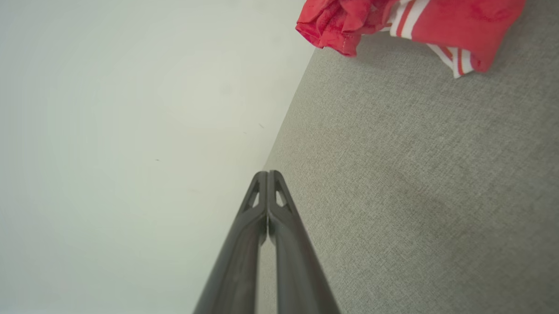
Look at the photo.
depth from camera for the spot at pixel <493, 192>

The spot at pixel <493, 192> sits about 4.8 inches away.

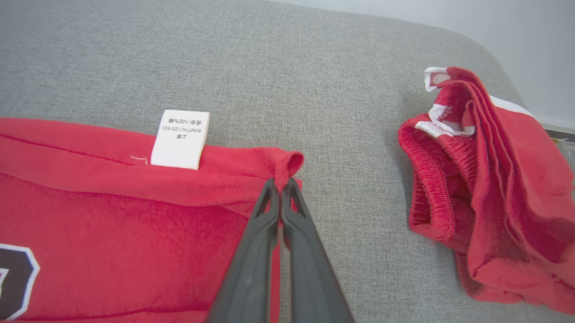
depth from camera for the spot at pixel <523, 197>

The spot at pixel <523, 197> sits about 4.1 inches away.

